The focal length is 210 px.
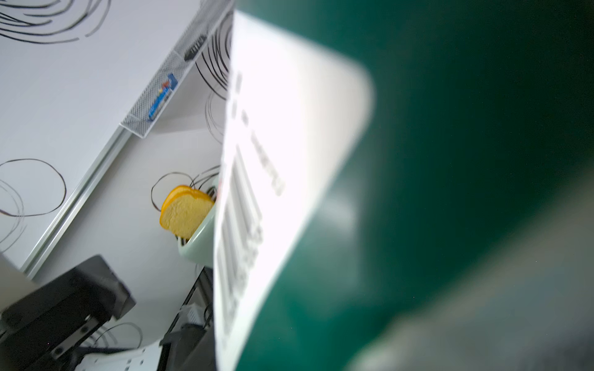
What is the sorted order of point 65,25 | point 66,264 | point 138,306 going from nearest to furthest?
1. point 65,25
2. point 66,264
3. point 138,306

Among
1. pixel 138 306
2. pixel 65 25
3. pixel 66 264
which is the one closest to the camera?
pixel 65 25

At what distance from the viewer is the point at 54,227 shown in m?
0.480

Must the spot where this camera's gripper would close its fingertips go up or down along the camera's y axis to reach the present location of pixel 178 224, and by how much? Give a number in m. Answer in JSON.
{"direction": "down", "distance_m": 0.038}

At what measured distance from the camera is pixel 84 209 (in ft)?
1.684

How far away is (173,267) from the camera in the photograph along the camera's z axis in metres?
0.666

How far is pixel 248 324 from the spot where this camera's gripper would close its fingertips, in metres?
0.059

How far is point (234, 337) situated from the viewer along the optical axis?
70 mm

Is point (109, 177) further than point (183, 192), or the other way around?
point (109, 177)

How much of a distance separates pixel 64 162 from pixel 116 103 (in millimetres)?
170

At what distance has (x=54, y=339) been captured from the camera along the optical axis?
190 mm

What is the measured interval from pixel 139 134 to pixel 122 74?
16.6cm

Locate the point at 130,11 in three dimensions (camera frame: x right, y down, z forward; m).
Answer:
(-0.383, -0.386, 0.496)

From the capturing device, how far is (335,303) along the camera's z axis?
0.075m

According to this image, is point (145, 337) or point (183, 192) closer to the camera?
point (183, 192)

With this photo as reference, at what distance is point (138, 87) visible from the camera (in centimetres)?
52.6

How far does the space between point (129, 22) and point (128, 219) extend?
0.464 metres

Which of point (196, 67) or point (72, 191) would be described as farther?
point (196, 67)

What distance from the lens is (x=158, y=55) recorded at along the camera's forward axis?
53.7cm

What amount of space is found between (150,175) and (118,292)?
48.1 centimetres

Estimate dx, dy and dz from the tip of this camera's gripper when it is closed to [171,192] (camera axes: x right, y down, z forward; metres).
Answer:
(-0.288, -0.032, 0.406)

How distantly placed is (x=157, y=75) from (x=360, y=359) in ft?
2.092

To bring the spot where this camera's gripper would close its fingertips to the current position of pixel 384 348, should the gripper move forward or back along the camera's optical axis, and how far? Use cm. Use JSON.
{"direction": "back", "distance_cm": 3.1}

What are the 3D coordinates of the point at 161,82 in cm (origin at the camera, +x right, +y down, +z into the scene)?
(-30.7, -22.7, 49.2)

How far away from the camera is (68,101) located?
0.464 metres

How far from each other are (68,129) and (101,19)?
0.245 metres

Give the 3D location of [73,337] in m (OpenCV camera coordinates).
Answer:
(-0.210, 0.138, 0.200)
